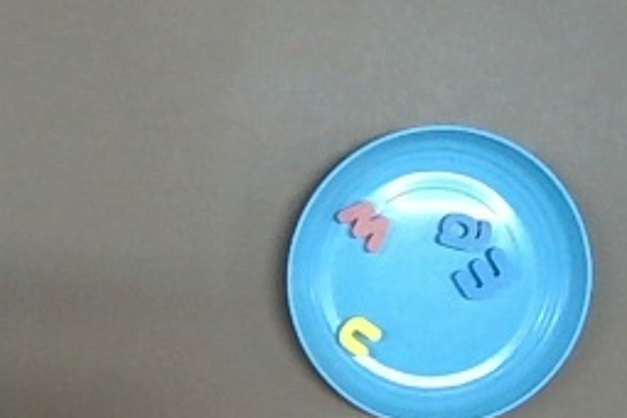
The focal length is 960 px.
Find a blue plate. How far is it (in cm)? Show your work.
Pixel: (441, 254)
Opposite edges: (288, 276), (591, 276)
Size in pixels = 591 − 288 = 303 px
Real size ≈ 19.6 cm
Distance = focal length × real size ÷ size in pixels = 960 × 19.6 ÷ 303 = 62.1 cm
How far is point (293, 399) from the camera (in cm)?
64.6
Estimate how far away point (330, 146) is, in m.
0.627
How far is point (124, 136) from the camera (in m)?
0.626
